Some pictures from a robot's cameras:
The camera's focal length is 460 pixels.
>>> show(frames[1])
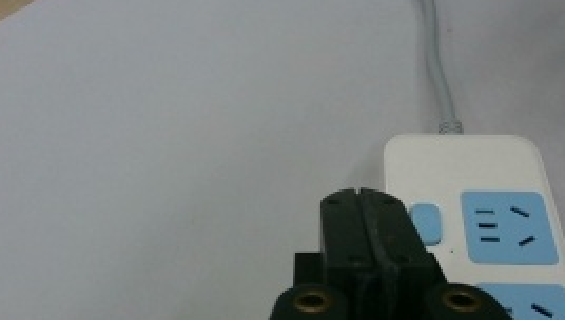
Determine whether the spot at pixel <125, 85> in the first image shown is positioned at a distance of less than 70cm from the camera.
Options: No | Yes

Yes

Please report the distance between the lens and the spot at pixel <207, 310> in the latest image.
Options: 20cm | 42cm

20cm

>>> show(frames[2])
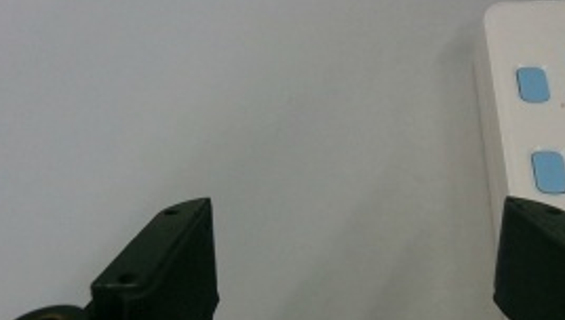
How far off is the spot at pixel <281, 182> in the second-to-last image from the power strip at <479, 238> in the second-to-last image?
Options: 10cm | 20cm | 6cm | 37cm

10cm

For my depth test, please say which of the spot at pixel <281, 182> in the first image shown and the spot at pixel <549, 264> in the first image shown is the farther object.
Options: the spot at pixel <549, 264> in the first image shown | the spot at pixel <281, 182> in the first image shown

the spot at pixel <281, 182> in the first image shown

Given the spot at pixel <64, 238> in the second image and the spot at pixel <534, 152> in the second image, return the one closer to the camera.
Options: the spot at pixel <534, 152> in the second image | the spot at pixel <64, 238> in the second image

the spot at pixel <534, 152> in the second image

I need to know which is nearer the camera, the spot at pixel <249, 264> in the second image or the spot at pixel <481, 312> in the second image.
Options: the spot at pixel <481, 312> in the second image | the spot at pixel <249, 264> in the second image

the spot at pixel <481, 312> in the second image

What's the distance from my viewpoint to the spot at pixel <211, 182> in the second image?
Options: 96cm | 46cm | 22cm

22cm

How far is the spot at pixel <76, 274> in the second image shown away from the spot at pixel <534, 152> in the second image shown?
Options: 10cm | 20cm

20cm

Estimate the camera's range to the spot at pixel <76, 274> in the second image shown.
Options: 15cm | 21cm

21cm

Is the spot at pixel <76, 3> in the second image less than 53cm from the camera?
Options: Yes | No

Yes

